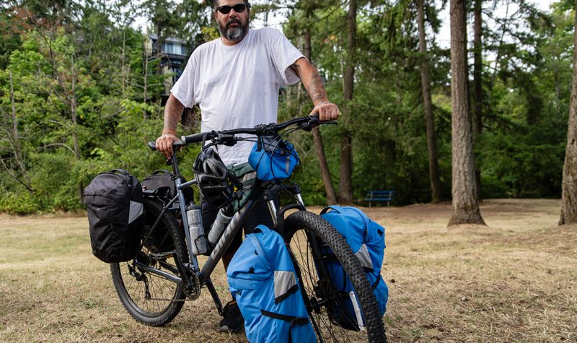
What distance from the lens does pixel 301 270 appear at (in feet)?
7.70

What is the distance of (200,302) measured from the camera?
3828 mm

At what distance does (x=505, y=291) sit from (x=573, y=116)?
17.2 ft

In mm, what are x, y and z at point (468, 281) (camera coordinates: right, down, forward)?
(1604, 984, 4301)

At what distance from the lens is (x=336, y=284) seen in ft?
7.23

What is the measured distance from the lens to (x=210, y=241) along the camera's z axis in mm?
2709

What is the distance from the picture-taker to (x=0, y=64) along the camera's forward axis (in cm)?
2100

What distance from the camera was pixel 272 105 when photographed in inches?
114

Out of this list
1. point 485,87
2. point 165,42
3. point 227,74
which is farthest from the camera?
point 165,42

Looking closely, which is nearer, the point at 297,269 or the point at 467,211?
the point at 297,269

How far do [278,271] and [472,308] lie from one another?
80.3 inches

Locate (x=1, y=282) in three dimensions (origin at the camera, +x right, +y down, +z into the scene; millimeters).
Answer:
(-2820, 1092, 4746)

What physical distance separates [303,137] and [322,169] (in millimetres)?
2023

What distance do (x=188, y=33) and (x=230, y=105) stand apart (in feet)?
73.1

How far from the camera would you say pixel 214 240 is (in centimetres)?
267

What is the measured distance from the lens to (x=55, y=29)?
1898 centimetres

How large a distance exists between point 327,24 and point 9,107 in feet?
40.0

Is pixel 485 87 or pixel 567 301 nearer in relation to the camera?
pixel 567 301

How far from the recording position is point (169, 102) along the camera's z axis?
3150 millimetres

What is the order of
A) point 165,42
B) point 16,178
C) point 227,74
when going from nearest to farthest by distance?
1. point 227,74
2. point 16,178
3. point 165,42

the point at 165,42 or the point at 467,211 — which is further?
the point at 165,42

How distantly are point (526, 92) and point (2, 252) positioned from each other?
1835 centimetres

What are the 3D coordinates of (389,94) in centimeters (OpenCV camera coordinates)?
(523, -398, 2491)
